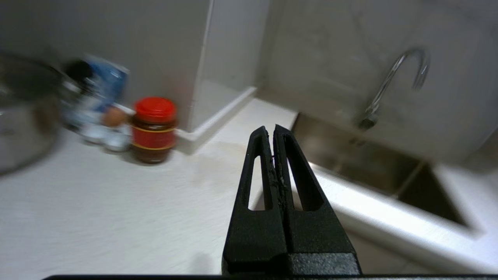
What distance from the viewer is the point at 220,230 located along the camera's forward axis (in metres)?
0.389
